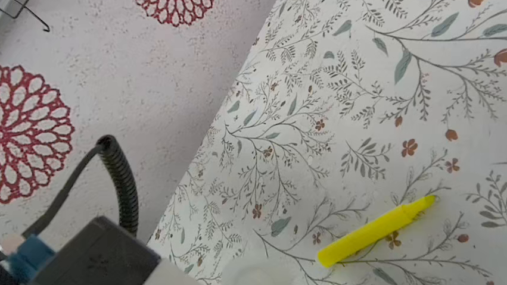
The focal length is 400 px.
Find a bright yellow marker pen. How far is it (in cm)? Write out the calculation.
Pixel: (405, 212)
Endpoints: (319, 261), (435, 198)
Size in the image = sqrt((435 - 319)^2 + (261 - 198)^2) = 132 px
Actual size: about 11.7 cm
Distance from the camera = focal length * actual size / size in the image = 400 * 11.7 / 132 = 35.5 cm
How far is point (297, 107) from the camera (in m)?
0.533
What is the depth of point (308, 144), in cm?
48.3
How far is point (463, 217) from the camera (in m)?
0.304
